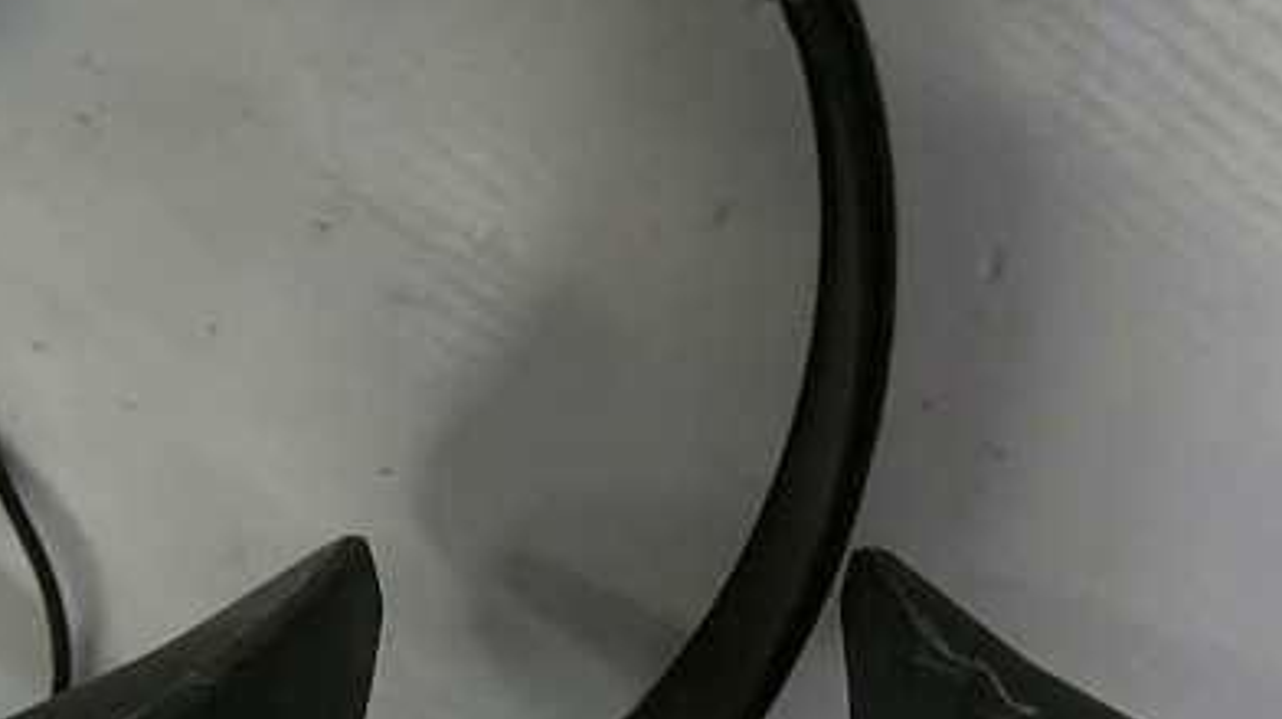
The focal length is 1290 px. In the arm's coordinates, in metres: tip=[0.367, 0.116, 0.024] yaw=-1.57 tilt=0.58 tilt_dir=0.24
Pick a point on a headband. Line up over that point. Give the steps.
Headband: at (825, 351)
Going straight down, the gripper lands at: (624, 542)
Gap right in the picture ≈ 0.024 m
Gap up in the picture ≈ 0.026 m
Picture right, in the arm's axes = (cos(yaw), sin(yaw)) = (cos(-1.57), sin(-1.57)) = (0.001, -1.000)
Picture up, in the arm's axes = (-sin(yaw), cos(yaw)) = (1.000, 0.001)
Move = gap right × picture right + gap up × picture up = 0.024 × (0.001, -1.000) + 0.026 × (1.000, 0.001) = (0.026, -0.024) m
New position = tip + move = (0.367, 0.116) + (0.026, -0.024) = (0.393, 0.092) m
Distance to move = √(0.026² + (-0.024)²) = 0.035 m
Lined up already (within 0.02 m)? 0.035 ≥ 0.02, so no
